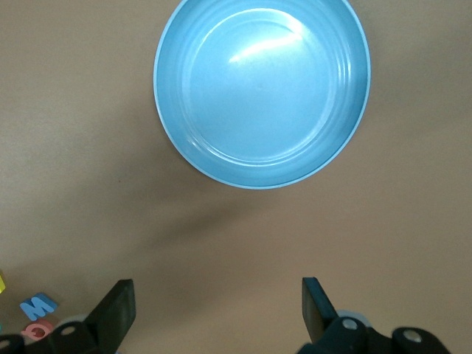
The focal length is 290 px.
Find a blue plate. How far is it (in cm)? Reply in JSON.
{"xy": [262, 80], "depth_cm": 27.8}
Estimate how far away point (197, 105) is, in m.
0.28
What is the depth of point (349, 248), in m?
0.35
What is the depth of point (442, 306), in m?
0.39
